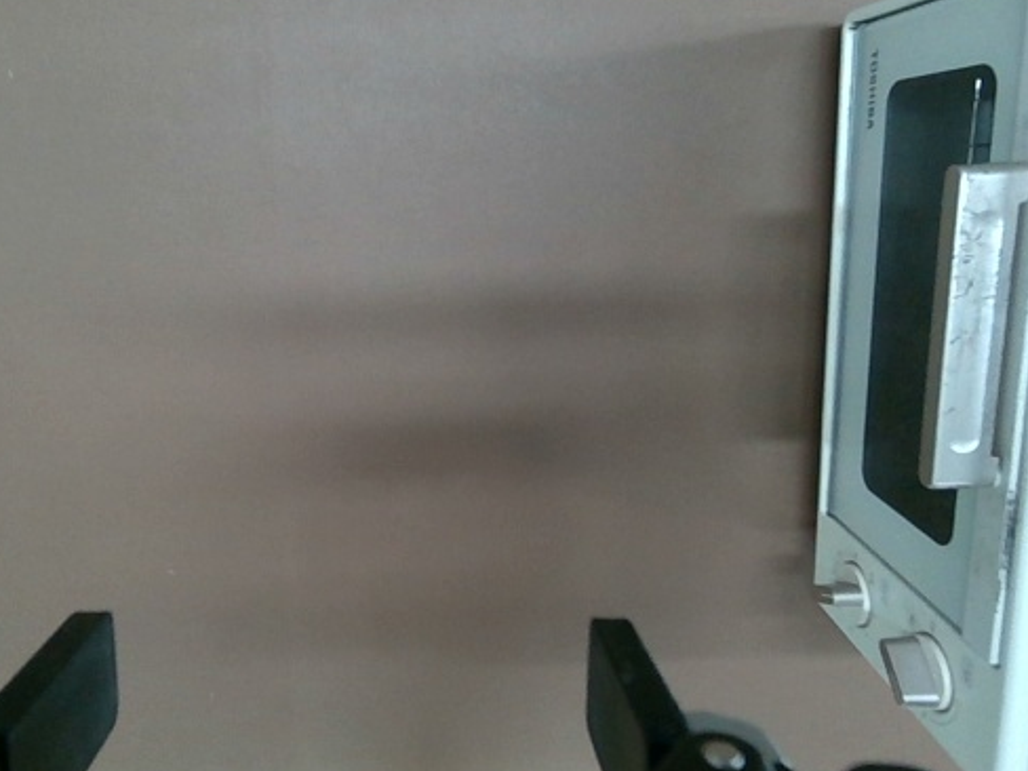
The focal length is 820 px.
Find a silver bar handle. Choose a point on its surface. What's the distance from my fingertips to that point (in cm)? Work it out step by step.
Where the fingertips would meet: at (367, 619), depth ≈ 15.5 cm
Silver bar handle: at (982, 192), depth ≈ 31.2 cm
Ahead = object depth − fingertip depth = 31.2 − 15.5 = 15.7 cm
Right of the fingertips ≈ 22.9 cm
Down from the fingertips ≈ -11.1 cm
Total distance = √(ahead² + right² + down²) = √(15.7² + 22.9² + (-11.1)²) = 29.9 cm
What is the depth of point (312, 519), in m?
0.55
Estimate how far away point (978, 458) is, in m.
0.34
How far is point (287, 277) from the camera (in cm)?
51.7
